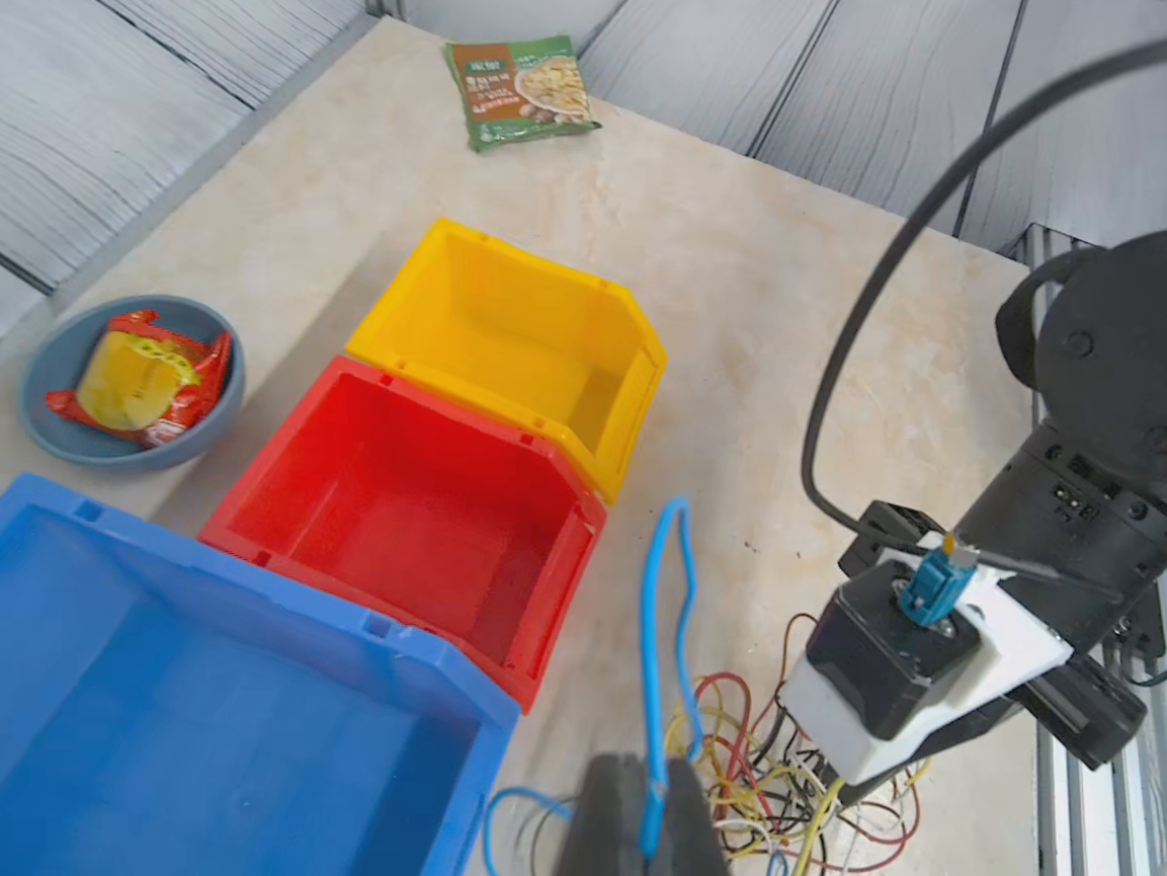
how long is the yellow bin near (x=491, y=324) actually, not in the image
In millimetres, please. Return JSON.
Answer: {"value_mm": 180}
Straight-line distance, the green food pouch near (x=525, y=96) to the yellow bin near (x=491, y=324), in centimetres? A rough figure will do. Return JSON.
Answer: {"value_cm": 27}
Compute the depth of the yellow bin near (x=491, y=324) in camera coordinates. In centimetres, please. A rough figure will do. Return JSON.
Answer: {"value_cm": 49}
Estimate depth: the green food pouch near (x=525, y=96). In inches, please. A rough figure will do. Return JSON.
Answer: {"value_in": 26}
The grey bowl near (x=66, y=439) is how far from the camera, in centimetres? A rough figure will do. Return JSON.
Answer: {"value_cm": 39}
